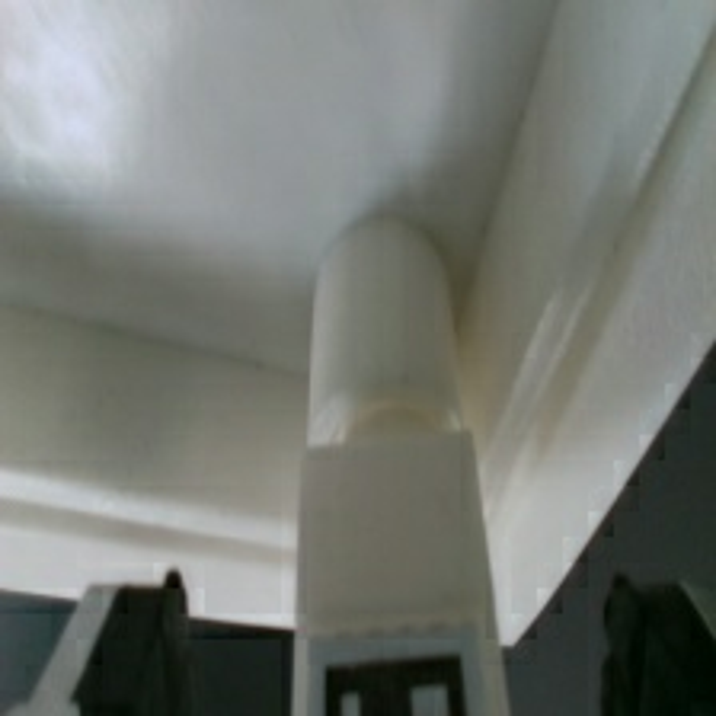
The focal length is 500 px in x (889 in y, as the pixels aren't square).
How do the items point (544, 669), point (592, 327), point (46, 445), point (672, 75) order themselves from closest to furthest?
1. point (672, 75)
2. point (592, 327)
3. point (46, 445)
4. point (544, 669)

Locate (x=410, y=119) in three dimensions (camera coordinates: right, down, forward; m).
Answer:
(0.009, -0.026, 0.101)

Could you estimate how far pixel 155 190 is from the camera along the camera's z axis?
108 millimetres

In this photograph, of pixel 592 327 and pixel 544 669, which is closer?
pixel 592 327

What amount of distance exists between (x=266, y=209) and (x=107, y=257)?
1.52 inches

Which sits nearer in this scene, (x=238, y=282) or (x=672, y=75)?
(x=672, y=75)

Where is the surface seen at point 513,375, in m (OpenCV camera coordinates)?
(0.028, 0.002, 0.095)

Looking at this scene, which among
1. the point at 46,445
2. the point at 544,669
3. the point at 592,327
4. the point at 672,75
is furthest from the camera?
the point at 544,669

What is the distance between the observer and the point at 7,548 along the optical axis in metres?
0.119

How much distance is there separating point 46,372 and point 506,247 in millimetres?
106

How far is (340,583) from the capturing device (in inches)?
3.23

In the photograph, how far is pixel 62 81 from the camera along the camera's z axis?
97 millimetres

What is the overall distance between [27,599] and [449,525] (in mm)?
184

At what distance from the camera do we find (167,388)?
12.5 cm

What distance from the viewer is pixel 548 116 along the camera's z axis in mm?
89

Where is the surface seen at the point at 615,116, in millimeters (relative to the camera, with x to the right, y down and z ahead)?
(35, -18, 70)

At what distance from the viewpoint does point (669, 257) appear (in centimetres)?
8.0

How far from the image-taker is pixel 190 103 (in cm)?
9.9

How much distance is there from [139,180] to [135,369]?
0.098 feet

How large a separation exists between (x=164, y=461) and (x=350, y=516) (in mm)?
54

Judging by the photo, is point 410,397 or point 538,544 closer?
point 410,397

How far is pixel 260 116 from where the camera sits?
100mm

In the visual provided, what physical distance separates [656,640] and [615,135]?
0.041 m
